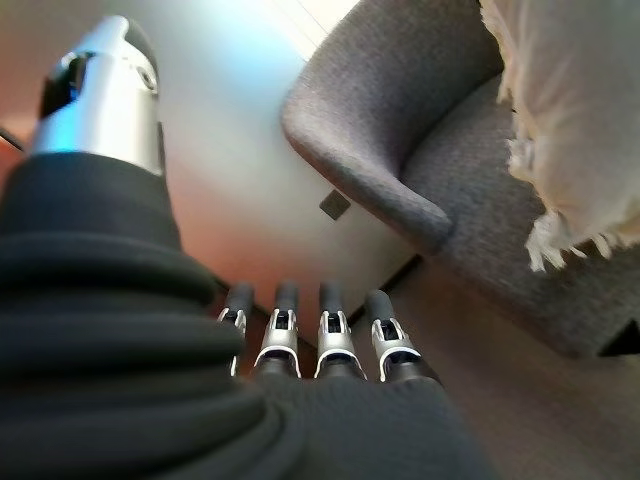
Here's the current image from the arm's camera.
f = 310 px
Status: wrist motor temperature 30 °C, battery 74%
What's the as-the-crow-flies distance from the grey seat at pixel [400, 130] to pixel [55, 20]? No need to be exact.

about 0.95 m

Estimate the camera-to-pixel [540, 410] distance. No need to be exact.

about 0.62 m

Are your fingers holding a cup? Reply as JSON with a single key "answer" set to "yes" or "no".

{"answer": "no"}

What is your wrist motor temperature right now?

30 °C

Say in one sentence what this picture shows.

A black and silver robot hand is held out near a grey upholstered chair with a pale, fringed piece of fabric on it.

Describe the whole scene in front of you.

My dark hand with silver finger joints fills the left and lower part of the view, with nothing in its grasp. On the right is a curved grey upholstered chair with a cream, fringed fabric item resting on it. Behind them is a pale, smooth surface with a small dark square on it and soft bluish and reddish tints.

